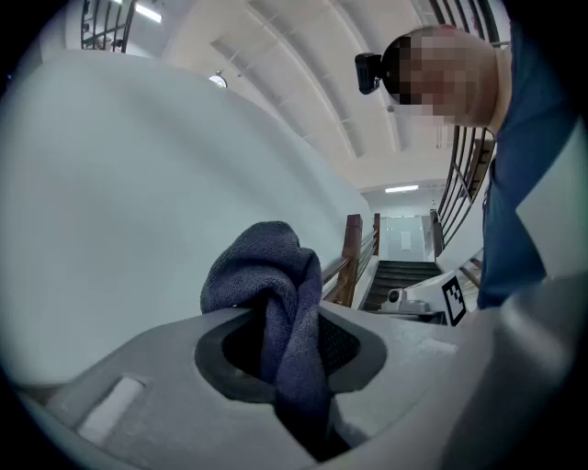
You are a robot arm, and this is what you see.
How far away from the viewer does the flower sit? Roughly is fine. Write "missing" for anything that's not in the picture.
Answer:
missing
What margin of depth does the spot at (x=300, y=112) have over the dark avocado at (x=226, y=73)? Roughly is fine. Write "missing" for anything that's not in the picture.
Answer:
missing
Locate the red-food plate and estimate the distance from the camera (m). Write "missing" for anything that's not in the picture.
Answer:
missing
